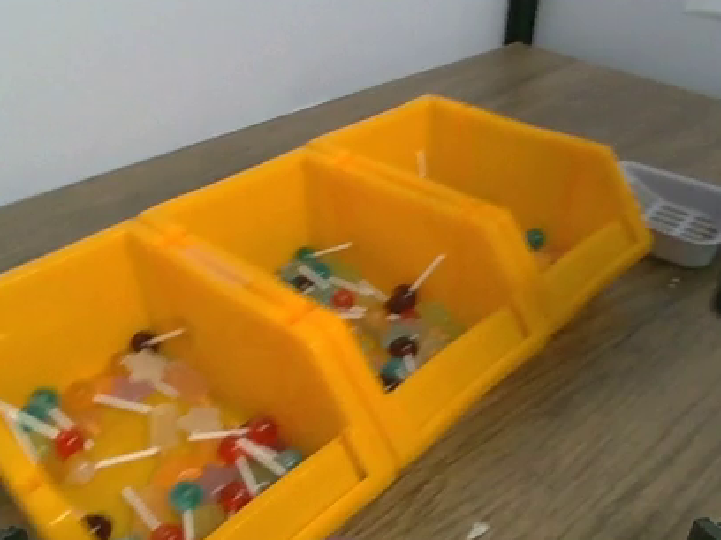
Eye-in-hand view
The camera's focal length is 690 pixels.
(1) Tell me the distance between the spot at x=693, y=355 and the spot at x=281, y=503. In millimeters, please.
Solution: About 256 mm.
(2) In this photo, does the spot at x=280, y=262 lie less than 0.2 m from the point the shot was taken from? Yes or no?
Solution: no
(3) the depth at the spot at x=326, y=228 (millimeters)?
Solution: Looks like 431 mm.
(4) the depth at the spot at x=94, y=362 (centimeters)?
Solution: The camera is 35.5 cm from the spot at x=94, y=362.
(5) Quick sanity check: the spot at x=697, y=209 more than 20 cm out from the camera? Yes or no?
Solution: yes
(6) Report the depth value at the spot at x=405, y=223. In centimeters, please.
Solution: It's 38.1 cm away.
